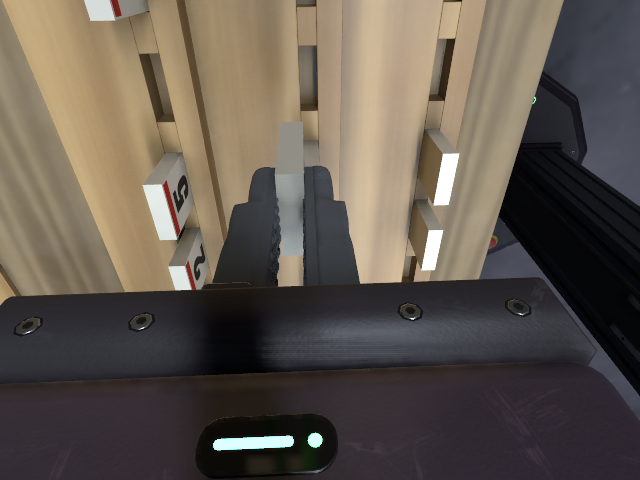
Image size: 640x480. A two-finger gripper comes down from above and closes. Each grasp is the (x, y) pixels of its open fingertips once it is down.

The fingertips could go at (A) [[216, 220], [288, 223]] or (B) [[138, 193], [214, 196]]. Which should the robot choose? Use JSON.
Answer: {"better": "B", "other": "misses"}

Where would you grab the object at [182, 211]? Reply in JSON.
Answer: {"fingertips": [[158, 143], [194, 226]]}

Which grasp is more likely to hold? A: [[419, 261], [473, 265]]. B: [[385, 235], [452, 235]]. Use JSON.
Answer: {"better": "B", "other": "misses"}

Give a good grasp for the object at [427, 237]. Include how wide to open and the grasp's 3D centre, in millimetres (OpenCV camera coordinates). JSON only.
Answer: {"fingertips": [[399, 228], [443, 227]], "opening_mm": 34, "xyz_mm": [79, -10, 299]}

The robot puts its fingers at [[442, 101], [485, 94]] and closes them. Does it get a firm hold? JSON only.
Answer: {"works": false, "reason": "misses"}

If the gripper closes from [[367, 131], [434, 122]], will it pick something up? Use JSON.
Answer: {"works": false, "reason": "finger_hits_object"}

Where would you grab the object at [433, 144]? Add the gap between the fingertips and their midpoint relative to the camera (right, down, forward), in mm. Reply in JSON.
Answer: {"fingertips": [[398, 182], [465, 133]], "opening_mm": 54, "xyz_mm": [77, -56, 265]}

